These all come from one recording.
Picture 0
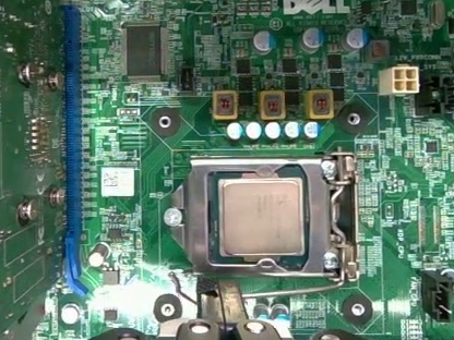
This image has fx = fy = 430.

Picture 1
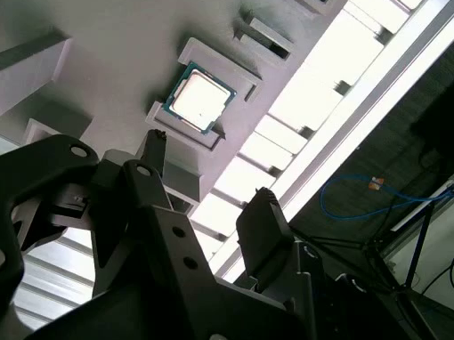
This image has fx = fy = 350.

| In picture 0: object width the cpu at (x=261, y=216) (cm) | 3.2 |
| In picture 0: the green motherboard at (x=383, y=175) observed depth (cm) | 17.1 |
